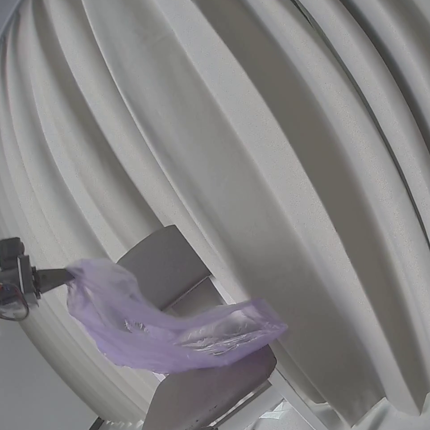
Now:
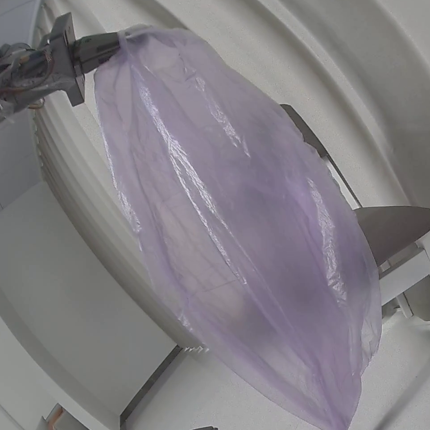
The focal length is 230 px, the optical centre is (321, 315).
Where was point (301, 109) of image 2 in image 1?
[187, 237]
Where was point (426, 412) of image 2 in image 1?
out of view
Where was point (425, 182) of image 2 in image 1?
[280, 318]
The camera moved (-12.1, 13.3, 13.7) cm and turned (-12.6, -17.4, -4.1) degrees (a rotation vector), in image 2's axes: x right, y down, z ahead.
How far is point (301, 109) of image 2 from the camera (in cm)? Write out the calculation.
Match in image 1: (187, 237)
Lens distortion: too large to triangulate
Estimated depth ≈ 43.0 cm
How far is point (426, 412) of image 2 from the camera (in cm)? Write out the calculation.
Match in image 1: out of view, so can't triangulate
Estimated depth ≈ 52.0 cm
